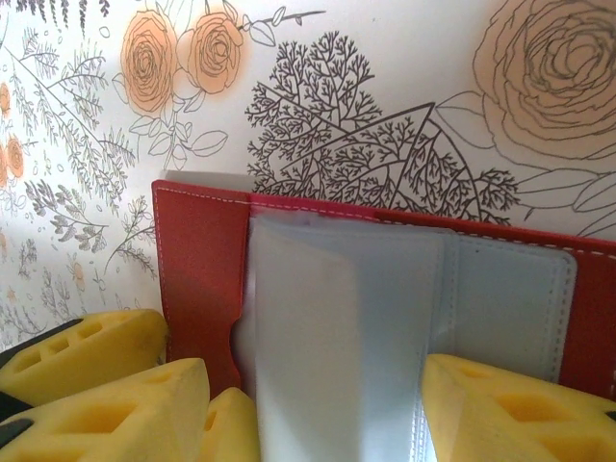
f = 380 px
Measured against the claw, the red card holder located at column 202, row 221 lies left.
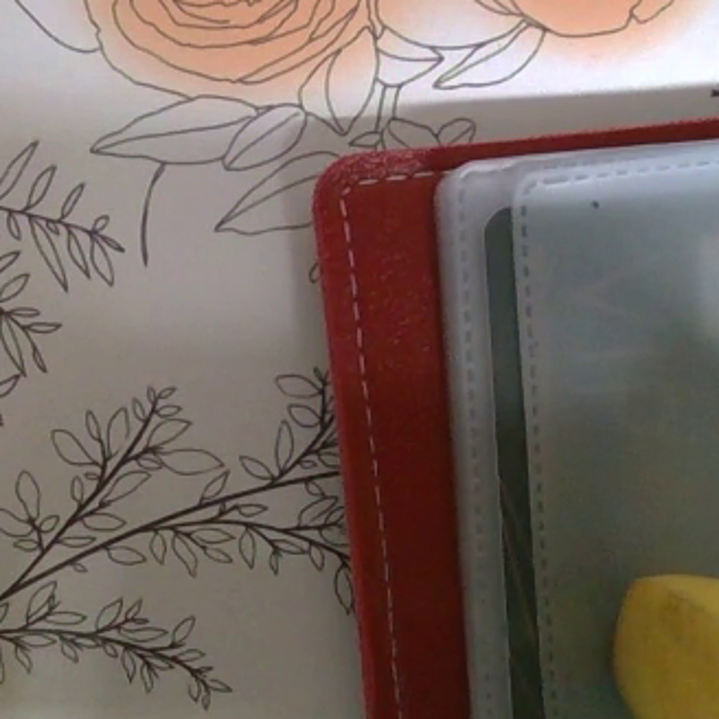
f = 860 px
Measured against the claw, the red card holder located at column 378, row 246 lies right.
